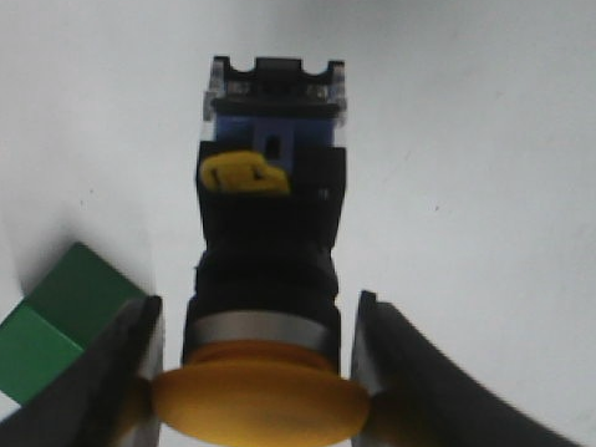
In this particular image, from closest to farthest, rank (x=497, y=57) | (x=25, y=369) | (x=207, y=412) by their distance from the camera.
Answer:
(x=207, y=412)
(x=497, y=57)
(x=25, y=369)

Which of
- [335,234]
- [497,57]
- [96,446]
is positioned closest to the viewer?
[96,446]

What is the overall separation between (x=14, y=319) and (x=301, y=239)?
16.2 centimetres

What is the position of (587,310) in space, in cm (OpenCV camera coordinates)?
(11.6, 3.5, 25.6)

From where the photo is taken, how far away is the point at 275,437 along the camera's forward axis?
96 millimetres

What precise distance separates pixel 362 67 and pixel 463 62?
0.115 ft

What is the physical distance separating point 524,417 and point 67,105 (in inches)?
8.59

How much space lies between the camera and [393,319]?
0.369ft

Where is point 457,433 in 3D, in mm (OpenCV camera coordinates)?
(18, 24, 73)

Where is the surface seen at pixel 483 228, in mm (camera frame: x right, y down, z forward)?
(73, 2, 247)

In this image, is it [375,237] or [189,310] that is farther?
[375,237]

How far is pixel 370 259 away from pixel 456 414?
0.182m

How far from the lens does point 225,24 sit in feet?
0.732

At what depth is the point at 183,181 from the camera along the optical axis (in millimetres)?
253

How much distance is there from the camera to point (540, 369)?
0.892 ft

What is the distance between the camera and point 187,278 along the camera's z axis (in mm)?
275

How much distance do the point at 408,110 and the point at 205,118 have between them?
123mm

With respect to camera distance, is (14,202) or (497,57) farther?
(14,202)

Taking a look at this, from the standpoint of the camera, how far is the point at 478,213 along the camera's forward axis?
0.801 feet

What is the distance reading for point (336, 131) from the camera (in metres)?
0.124

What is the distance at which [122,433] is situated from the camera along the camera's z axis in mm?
85

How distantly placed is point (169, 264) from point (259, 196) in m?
0.166

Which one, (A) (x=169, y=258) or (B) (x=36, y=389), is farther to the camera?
(A) (x=169, y=258)
